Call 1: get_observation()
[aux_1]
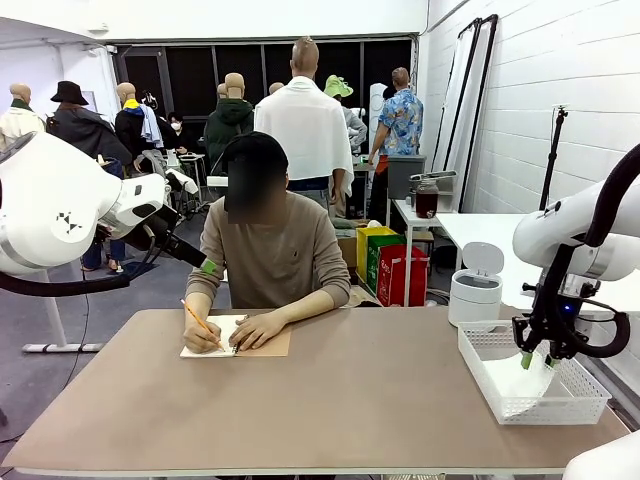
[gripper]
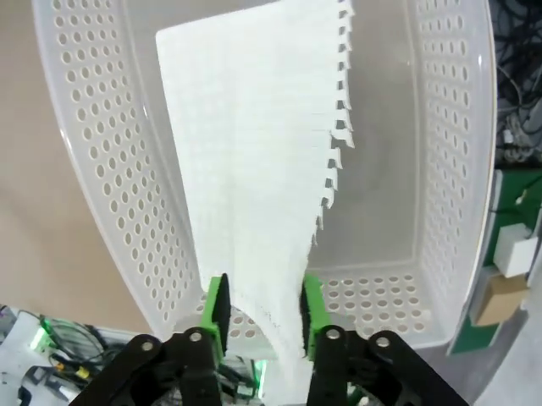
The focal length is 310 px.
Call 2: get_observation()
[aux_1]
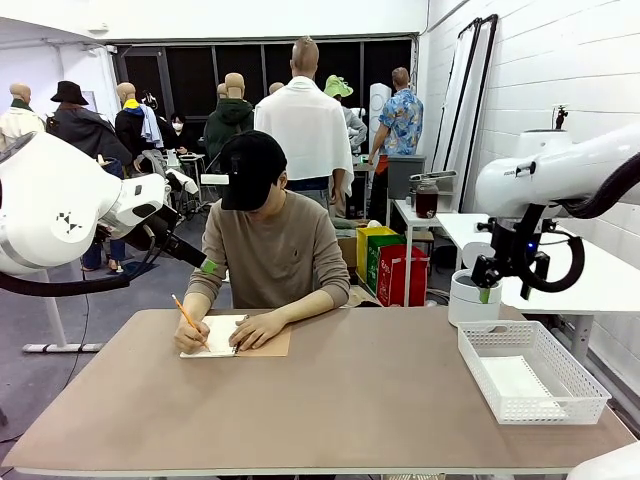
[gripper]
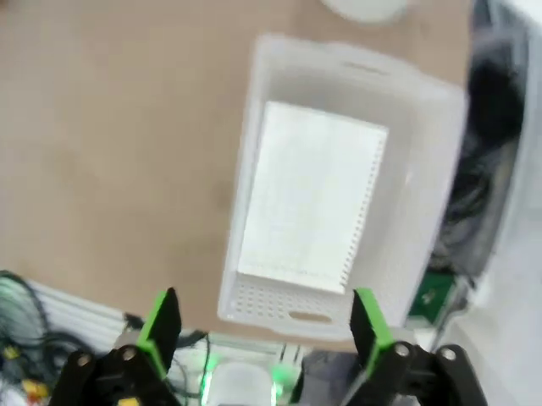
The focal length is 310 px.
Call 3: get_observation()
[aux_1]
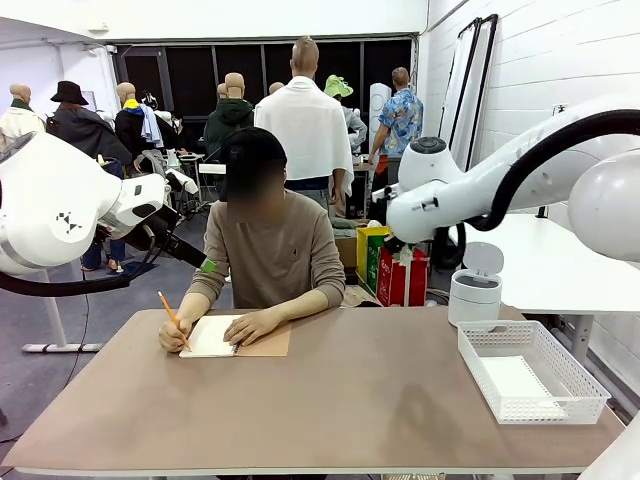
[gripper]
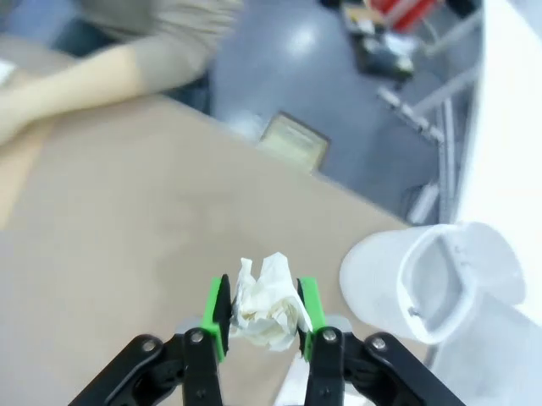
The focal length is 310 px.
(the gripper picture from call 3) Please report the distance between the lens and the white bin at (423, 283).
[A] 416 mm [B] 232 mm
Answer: [A]
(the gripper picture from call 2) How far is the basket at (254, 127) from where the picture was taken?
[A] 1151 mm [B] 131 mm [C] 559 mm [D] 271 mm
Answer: [D]
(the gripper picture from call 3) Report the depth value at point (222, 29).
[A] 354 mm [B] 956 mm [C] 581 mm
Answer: [A]
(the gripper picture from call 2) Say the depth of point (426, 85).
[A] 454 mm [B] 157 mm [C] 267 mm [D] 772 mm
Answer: [C]
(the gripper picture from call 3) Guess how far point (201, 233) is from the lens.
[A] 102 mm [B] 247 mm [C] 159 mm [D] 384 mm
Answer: [D]
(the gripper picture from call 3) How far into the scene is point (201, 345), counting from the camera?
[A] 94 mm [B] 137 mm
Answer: [A]
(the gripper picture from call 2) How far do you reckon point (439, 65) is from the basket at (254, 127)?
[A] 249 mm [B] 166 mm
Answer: [A]
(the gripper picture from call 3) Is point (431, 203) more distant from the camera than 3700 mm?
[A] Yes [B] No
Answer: [B]
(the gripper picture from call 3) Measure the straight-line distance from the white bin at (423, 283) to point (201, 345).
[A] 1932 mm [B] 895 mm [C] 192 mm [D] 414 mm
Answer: [D]
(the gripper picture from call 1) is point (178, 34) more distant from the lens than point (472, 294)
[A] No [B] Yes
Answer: [A]
